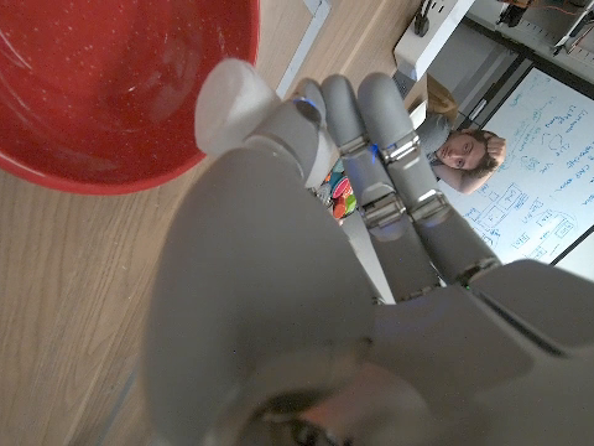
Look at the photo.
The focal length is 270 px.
Operator: Tell me the distance from the viewpoint to pixel (x=60, y=273).
A: 252 mm B: 160 mm C: 102 mm D: 65 mm
Robot: A
Operator: How much distance separates the camera from pixel (x=3, y=183)?
A: 181 mm B: 82 mm
Robot: A
Operator: Tell me how far into the scene pixel (x=114, y=332) sits, measured from the camera.
A: 694 mm B: 371 mm C: 198 mm
Robot: B
Operator: Is pixel (x=41, y=238) set back farther from the camera than pixel (x=527, y=177)?
A: Yes B: No
Robot: B
